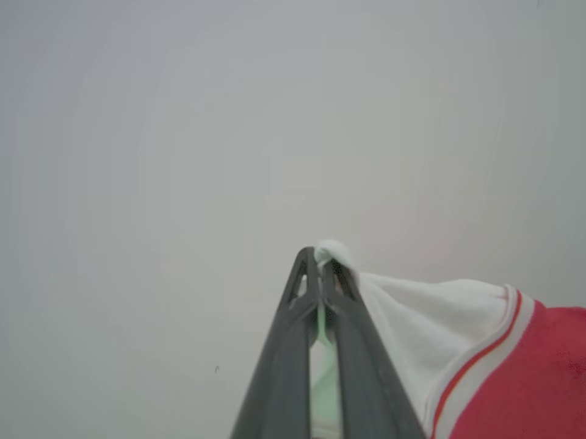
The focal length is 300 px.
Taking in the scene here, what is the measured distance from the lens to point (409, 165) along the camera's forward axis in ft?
1.060

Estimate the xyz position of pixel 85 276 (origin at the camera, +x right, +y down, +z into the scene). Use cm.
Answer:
(-21.9, 6.0, 33.2)

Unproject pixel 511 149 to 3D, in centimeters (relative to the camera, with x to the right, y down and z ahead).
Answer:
(25.6, -8.3, 32.1)

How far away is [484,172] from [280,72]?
260 mm

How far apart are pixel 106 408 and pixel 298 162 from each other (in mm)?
338

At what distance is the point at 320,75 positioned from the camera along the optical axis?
1.075ft

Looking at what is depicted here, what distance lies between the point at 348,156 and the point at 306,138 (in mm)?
50

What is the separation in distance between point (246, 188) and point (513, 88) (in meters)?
0.335

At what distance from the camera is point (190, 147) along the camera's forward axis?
33.4 cm

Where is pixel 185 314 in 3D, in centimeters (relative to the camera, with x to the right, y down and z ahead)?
(-11.3, 10.1, 32.9)

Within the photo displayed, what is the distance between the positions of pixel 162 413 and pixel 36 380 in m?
0.140

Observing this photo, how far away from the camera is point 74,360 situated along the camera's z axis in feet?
1.090

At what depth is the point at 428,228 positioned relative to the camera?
324 millimetres

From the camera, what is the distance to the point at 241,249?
32.8 centimetres

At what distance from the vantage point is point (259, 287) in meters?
0.327

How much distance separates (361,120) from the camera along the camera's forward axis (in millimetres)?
325

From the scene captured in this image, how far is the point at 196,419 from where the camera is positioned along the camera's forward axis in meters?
0.341

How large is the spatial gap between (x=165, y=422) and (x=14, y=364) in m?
0.175
